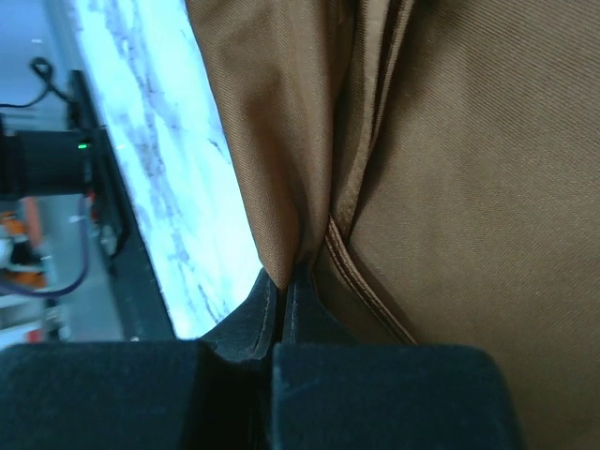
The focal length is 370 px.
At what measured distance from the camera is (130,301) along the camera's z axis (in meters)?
0.35

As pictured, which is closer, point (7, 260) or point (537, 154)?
point (537, 154)

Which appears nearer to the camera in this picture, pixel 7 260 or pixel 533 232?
pixel 533 232

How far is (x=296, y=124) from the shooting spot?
0.409ft

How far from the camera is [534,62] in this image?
8.5 centimetres

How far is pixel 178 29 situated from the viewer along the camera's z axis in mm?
213

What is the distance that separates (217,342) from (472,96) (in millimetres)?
88

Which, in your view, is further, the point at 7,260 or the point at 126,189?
the point at 7,260

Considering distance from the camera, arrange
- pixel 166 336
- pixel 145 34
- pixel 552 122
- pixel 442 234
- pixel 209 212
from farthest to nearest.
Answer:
1. pixel 166 336
2. pixel 145 34
3. pixel 209 212
4. pixel 442 234
5. pixel 552 122

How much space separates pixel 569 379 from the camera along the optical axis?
8.9cm

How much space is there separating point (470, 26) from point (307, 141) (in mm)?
56

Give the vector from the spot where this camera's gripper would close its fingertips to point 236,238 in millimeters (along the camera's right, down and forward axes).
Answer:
(-29, -13, 48)

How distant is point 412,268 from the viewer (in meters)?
0.12

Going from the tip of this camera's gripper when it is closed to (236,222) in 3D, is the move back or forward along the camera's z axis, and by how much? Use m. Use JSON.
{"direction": "forward", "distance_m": 0.045}

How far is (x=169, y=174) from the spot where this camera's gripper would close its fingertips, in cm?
14.5

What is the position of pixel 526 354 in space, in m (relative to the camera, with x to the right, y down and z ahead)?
(0.059, 0.034, 0.095)

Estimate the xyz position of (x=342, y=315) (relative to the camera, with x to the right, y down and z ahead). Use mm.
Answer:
(14, 32, 133)

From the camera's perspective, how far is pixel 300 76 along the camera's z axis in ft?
0.39

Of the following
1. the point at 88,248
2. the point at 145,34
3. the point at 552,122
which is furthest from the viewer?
the point at 88,248

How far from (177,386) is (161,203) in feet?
0.84

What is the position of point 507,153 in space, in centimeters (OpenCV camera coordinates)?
(5.2, -1.9, 9.2)

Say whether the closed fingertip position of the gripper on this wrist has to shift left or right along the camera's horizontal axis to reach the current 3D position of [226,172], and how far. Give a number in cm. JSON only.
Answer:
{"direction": "left", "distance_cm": 3.4}

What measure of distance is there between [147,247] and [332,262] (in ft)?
0.72

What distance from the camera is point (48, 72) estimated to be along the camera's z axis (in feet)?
1.21

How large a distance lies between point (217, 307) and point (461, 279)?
158 millimetres

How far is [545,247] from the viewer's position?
0.293ft

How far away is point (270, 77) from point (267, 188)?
37mm
